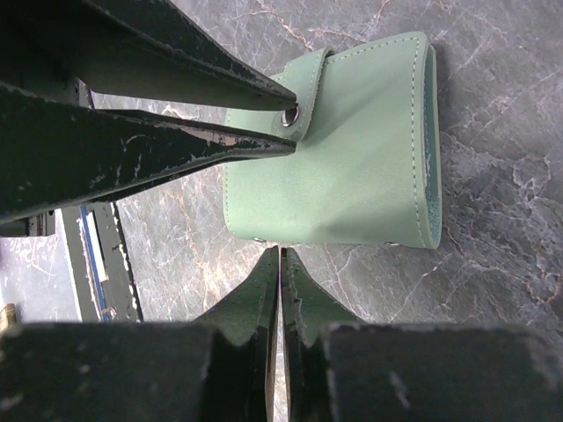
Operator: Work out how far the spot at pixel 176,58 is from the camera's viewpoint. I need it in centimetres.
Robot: Somewhere near 10.0 cm.
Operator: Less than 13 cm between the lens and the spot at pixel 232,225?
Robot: No
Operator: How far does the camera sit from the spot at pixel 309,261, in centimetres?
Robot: 18.2 cm, roughly.
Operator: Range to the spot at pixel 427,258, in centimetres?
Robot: 14.3 cm, roughly.
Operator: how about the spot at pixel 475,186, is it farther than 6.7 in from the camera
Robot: No
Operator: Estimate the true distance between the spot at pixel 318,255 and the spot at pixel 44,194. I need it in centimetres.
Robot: Roughly 13.0 cm.
